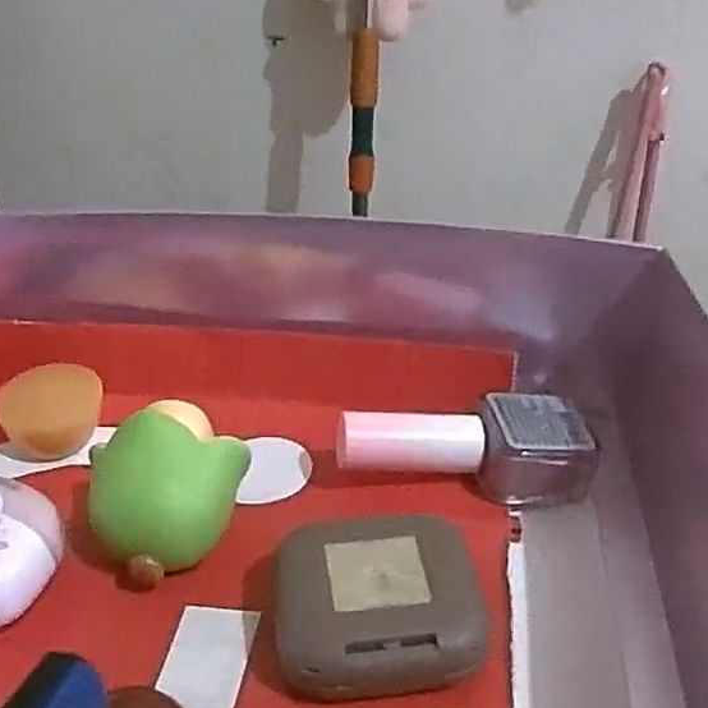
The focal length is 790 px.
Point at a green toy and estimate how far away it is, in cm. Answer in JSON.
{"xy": [157, 507], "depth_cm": 18.8}
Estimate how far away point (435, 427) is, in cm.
22.7
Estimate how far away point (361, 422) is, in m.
0.220
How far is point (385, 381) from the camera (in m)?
0.257
